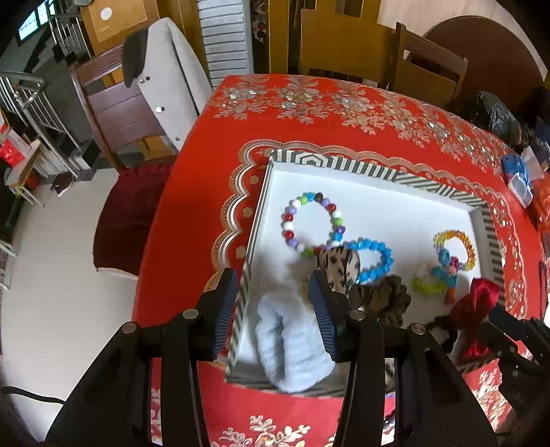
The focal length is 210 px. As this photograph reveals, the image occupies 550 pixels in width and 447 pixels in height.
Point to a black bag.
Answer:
(495, 117)

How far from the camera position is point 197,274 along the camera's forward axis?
197 mm

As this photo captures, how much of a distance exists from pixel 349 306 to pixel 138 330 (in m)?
0.09

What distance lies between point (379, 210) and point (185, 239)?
0.723ft

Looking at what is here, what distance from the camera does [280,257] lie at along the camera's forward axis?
20.1cm

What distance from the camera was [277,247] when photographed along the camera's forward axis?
8.09 inches

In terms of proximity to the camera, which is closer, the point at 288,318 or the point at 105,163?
the point at 288,318

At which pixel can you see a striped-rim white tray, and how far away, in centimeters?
(344, 163), 21.7 centimeters

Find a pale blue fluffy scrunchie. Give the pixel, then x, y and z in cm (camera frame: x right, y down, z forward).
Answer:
(292, 347), at (1.4, 8.3, 12.6)

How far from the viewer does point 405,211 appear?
22.3 cm

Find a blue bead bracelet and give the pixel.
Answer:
[376, 258]

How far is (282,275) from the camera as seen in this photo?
0.19 metres

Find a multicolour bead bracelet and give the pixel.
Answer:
(311, 224)

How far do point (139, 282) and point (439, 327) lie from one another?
33.8 cm

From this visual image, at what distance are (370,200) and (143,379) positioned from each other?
0.25 meters

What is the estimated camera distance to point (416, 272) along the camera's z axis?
7.47 inches

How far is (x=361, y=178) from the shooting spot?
23.0 cm

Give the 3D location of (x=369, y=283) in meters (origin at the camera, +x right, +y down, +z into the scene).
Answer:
(0.094, 0.057, 0.185)

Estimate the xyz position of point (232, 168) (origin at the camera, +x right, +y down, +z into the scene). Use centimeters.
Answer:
(-5.0, -7.1, 25.5)

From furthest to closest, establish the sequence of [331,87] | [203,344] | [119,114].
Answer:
[119,114]
[331,87]
[203,344]

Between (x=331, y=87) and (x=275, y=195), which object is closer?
(x=275, y=195)

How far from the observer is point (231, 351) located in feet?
0.44
